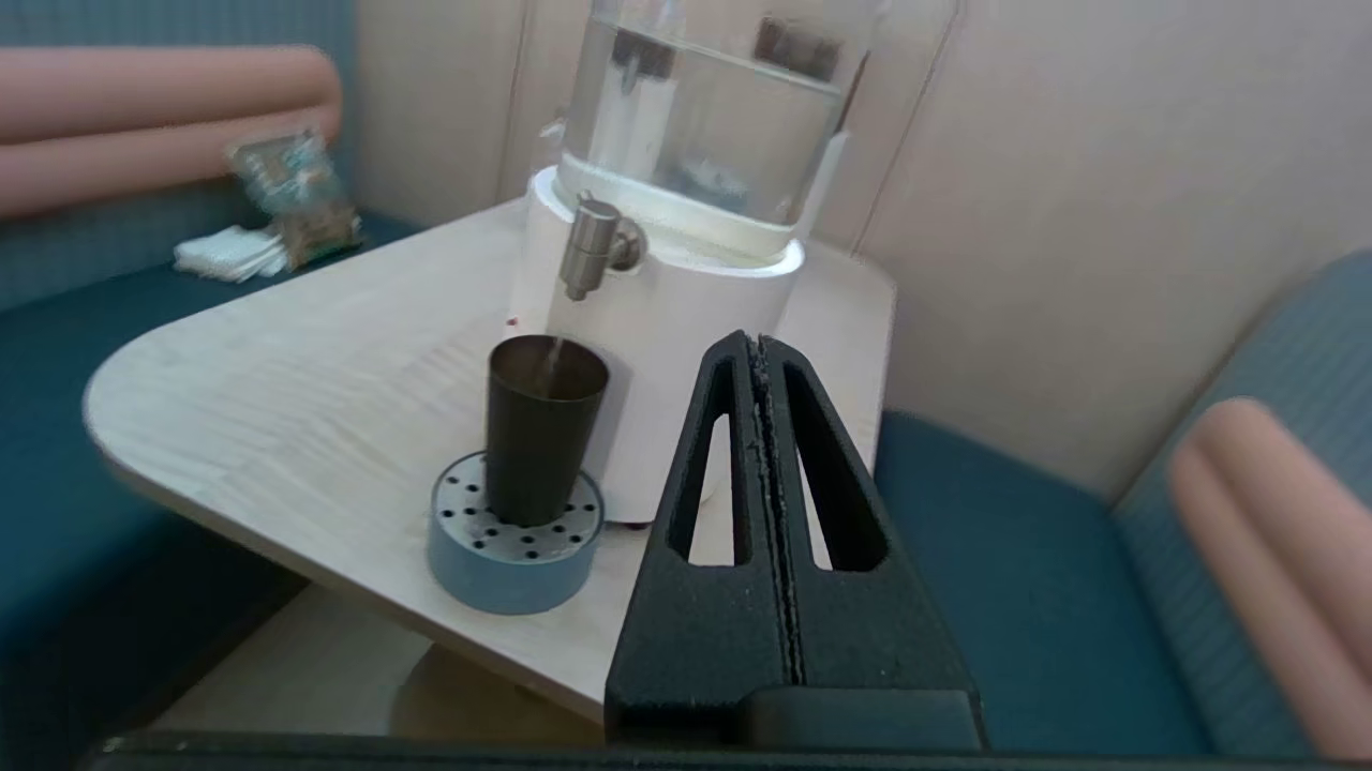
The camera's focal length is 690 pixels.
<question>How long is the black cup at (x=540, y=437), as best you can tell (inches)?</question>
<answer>5.2</answer>
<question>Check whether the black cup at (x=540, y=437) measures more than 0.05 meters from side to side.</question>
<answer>yes</answer>
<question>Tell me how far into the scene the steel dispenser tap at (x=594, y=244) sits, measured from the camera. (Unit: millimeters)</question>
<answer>396</answer>
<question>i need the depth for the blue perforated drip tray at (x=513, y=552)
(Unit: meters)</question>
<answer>0.450</answer>
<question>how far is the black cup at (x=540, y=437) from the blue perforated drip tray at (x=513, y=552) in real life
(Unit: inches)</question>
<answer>3.2</answer>
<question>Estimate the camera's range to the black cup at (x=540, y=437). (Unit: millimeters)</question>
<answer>429</answer>
